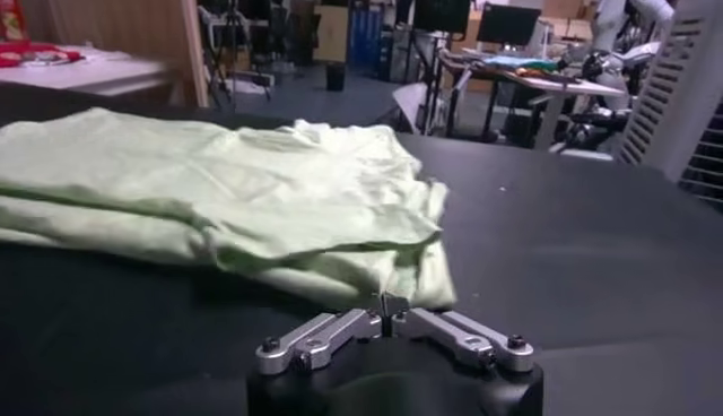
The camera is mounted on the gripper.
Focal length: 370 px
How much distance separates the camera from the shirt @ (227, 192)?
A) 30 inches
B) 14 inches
B
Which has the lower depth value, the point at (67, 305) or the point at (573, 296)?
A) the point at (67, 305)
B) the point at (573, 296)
A
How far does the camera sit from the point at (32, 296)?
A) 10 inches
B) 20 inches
A
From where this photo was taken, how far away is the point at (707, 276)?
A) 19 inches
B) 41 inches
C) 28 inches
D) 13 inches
D
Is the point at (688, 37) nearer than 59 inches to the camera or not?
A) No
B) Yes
B
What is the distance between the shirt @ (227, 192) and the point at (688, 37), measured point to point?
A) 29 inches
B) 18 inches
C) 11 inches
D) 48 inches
D
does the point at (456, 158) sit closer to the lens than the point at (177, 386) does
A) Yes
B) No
B
